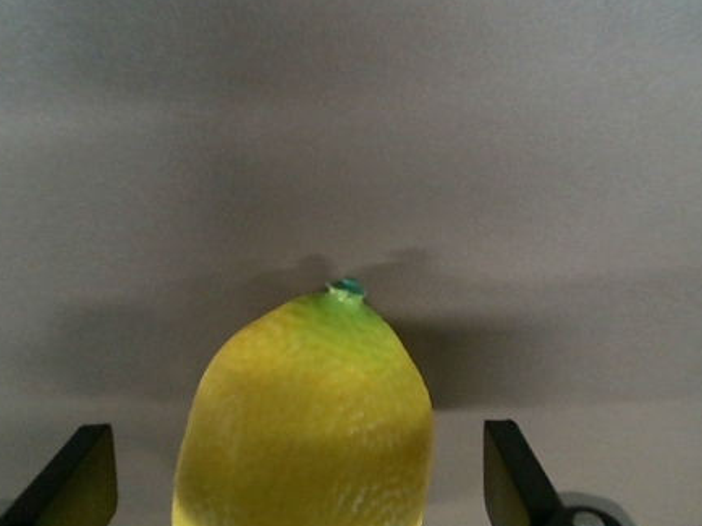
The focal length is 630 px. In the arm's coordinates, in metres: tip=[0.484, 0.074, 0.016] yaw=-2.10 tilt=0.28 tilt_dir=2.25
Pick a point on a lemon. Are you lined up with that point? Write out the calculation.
Lemon: at (301, 444)
Where the gripper would land: (301, 431)
Gap right in the picture ≈ 0.005 m
Gap up in the picture ≈ 0.020 m, after correcting for the viewing angle (in raw pixels, the point is below the landing spot)
Picture right, in the arm's axes = (cos(yaw), sin(yaw)) = (cos(-2.10), sin(-2.10)) = (-0.505, -0.863)
Picture up, in the arm's axes = (-sin(yaw), cos(yaw)) = (0.863, -0.505)
Move = gap right × picture right + gap up × picture up = 0.005 × (-0.505, -0.863) + 0.020 × (0.863, -0.505) = (0.015, -0.014) m
New position = tip + move = (0.484, 0.074) + (0.015, -0.014) = (0.499, 0.060) m
Distance to move = √(0.015² + (-0.014)²) = 0.021 m
Lined up (within 0.02 m)? 0.021 ≥ 0.02, so no
